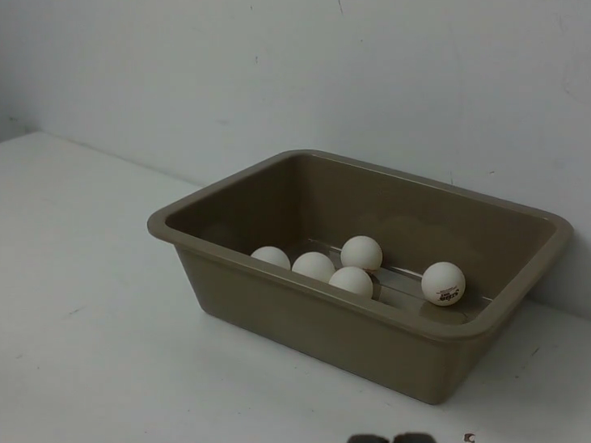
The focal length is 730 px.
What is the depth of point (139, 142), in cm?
91.5
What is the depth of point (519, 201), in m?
0.667
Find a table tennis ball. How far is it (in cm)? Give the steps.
Pixel: (442, 284)
Opposite edges: (421, 284), (465, 284)
Apparent size = 465 - 421 = 44 px
Physical size ~ 3.9 cm
Distance from the camera = focal length * physical size / apparent size = 730 * 3.9 / 44 = 64.7 cm
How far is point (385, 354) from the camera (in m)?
0.547
